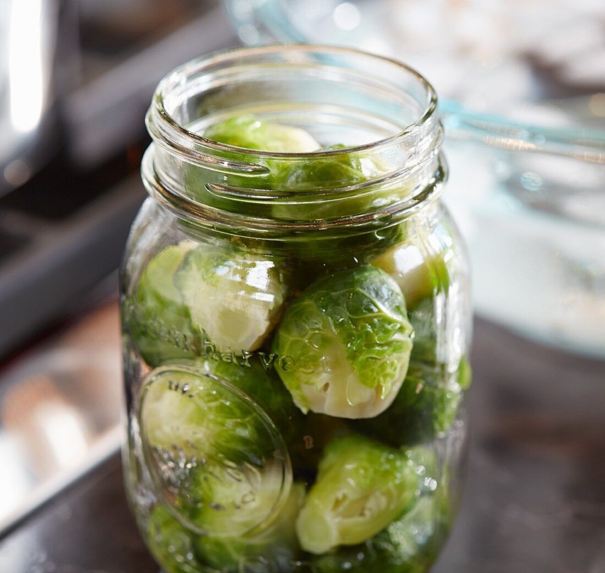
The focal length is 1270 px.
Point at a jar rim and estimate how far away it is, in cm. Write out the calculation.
Pixel: (296, 206)
Edge pixels: (149, 148), (439, 146)
Apparent span = √((439 - 149)² + (148 - 146)²) = 290 px
Actual span ≈ 7.2 cm
Distance from the camera = focal length × actual span / apparent span = 1270 × 7.2 / 290 = 31.5 cm
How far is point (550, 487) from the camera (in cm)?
40.3
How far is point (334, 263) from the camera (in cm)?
31.2
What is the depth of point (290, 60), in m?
0.365
